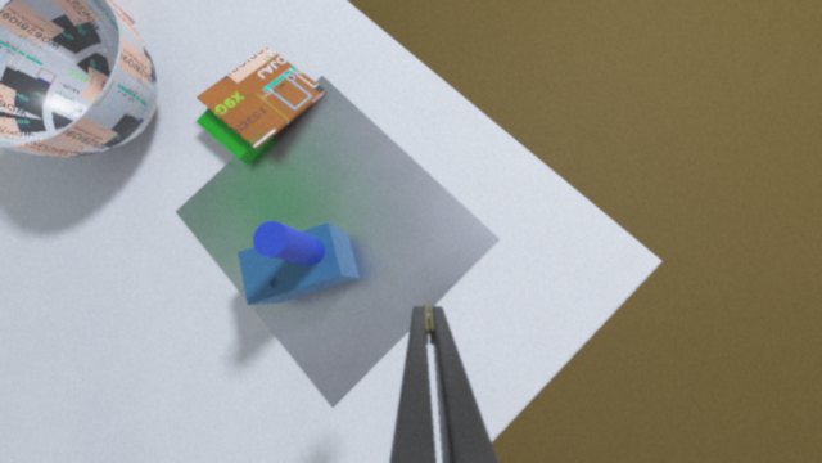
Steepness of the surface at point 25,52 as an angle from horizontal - 72 degrees
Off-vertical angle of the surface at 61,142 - 4 degrees
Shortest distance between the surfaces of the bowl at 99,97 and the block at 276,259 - 180 mm
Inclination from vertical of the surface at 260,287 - 90 degrees
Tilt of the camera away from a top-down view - 12 degrees
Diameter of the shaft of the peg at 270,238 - 24 mm
